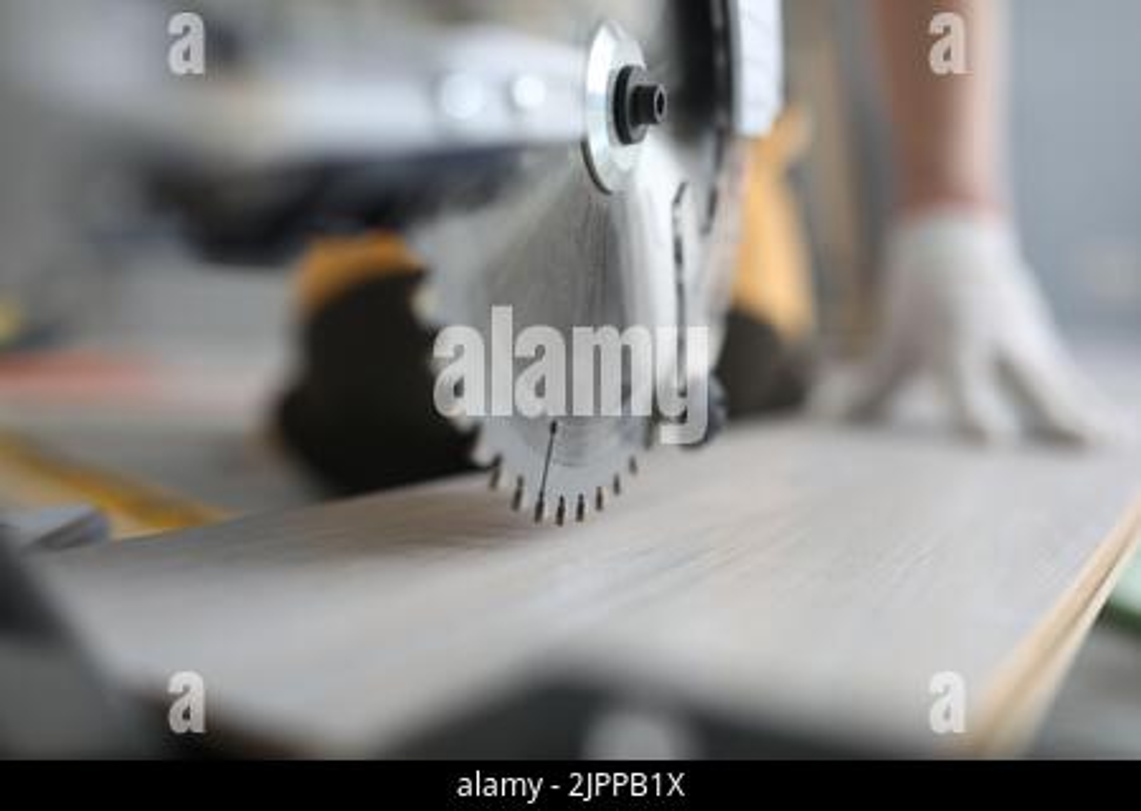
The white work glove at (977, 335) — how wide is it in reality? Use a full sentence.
The real-world width of the white work glove at (977, 335) is close to 13.8 cm.
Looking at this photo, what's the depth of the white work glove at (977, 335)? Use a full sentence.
Along the camera's viewing axis, the white work glove at (977, 335) is 109.4 cm out.
